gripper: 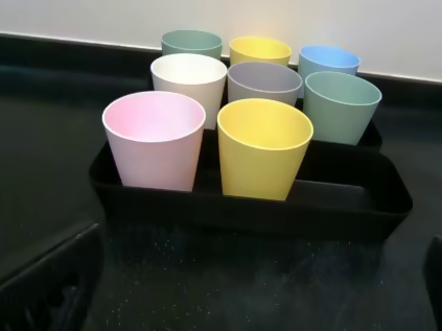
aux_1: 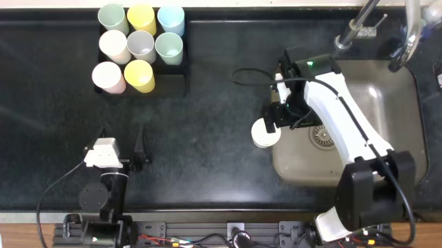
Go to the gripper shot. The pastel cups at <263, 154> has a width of 6.8 centimeters.
